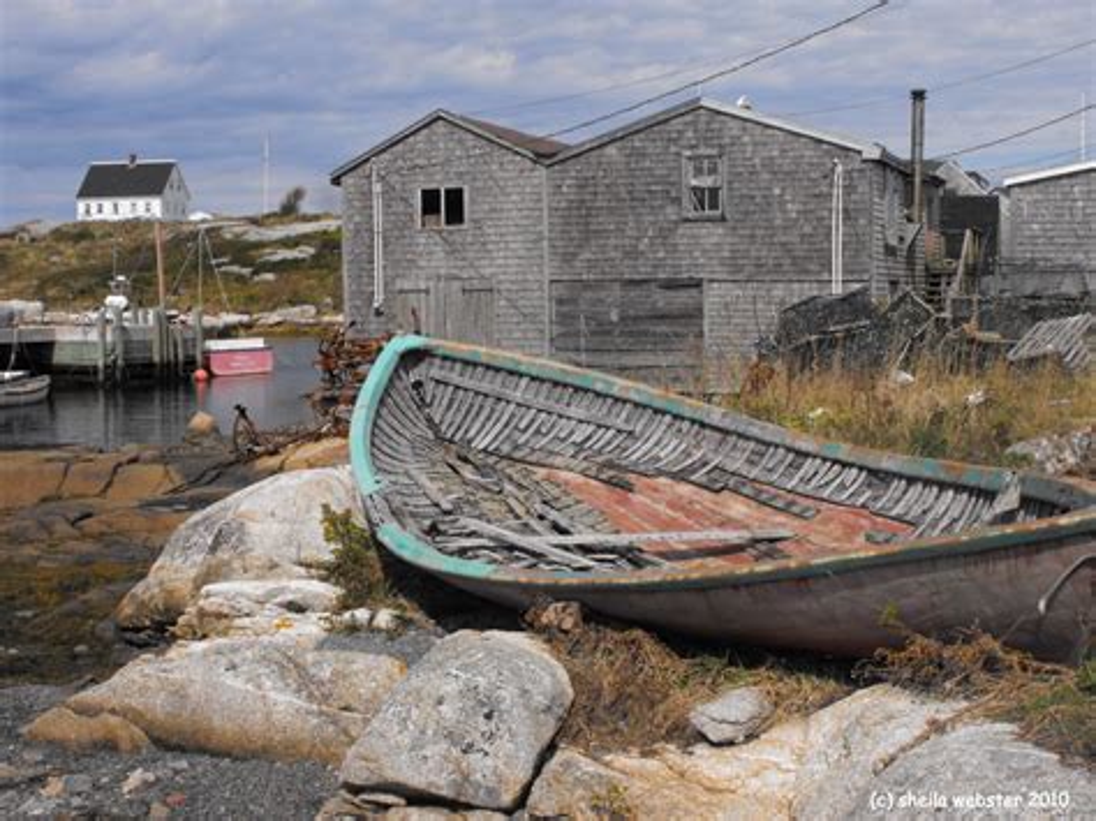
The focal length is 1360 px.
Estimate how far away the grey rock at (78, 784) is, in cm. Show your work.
Endpoints: (64, 784), (94, 781)
Physical span ~ 16.0 cm
Span in pixels = sqrt((94 - 64)**2 + (784 - 781)**2) = 30 px
Distance = focal length * physical span / span in pixels = 1360 * 16.0 / 30 = 725.3 cm
